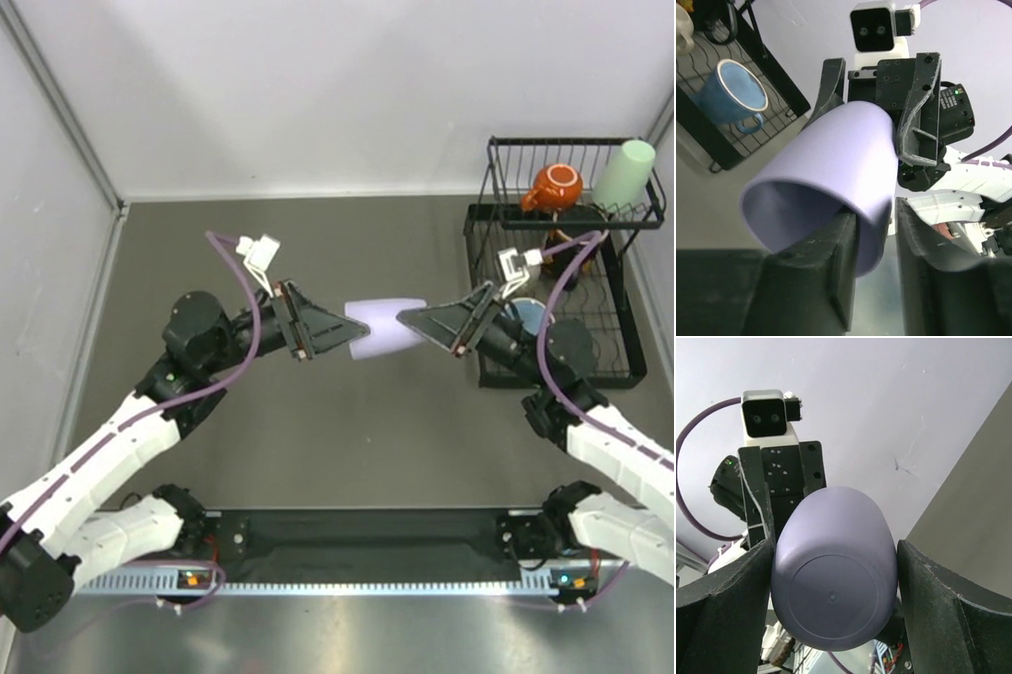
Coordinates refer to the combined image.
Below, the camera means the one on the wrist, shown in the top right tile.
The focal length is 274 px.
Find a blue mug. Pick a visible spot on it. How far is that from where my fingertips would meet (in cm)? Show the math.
Where the fingertips would meet: pixel (876, 203), depth ≈ 14.9 cm
Blue mug: pixel (742, 87), depth ≈ 44.3 cm
Forward = object depth - fingertip depth = 44.3 - 14.9 = 29.4 cm
Right of the fingertips ≈ -21.8 cm
Down from the fingertips ≈ -15.1 cm
Straight-line distance = √(forward² + right² + down²) = √(29.4² + (-21.8)² + (-15.1)²) = 39.6 cm
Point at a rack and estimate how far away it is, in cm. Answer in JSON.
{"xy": [702, 131], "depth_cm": 41.5}
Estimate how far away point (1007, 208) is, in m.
0.494
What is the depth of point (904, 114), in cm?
19.5
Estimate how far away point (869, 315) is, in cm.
60.3
